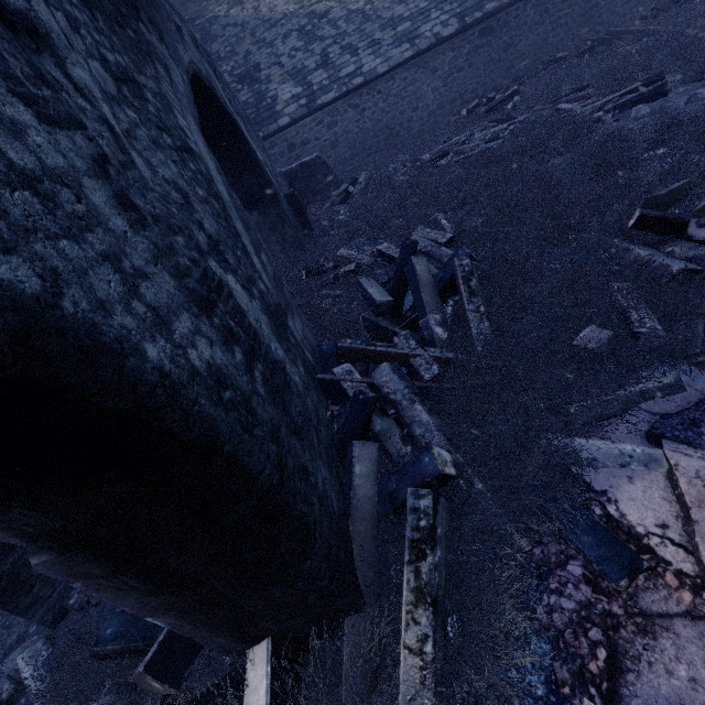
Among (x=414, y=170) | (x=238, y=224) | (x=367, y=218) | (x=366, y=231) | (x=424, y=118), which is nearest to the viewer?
(x=238, y=224)

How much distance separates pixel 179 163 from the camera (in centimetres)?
250

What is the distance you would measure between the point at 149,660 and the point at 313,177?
1251 centimetres

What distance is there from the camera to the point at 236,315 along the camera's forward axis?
2.04 metres

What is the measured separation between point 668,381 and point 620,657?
1670 mm

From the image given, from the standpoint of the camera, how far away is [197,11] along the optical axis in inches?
579

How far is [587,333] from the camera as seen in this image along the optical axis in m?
2.72

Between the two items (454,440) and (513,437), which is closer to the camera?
(513,437)

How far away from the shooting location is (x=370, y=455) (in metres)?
2.48

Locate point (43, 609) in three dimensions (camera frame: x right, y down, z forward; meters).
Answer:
(-2.71, 2.26, 3.09)

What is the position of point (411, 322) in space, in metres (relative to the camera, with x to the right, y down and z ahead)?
(0.71, -0.36, 4.23)

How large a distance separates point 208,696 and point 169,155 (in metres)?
3.28

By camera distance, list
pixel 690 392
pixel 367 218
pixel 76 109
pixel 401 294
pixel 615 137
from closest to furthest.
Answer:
pixel 76 109 < pixel 690 392 < pixel 401 294 < pixel 615 137 < pixel 367 218

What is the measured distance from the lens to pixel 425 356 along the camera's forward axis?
3.37 metres

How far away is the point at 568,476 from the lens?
2225 millimetres

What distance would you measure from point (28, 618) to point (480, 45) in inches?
741

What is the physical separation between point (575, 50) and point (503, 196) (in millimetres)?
11985

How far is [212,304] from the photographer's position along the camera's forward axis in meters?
1.79

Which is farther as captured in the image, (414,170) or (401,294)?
(414,170)

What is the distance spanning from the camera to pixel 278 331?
9.67 feet

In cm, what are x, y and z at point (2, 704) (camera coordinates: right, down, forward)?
(-263, 264, 265)

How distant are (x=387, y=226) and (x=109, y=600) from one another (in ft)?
23.2
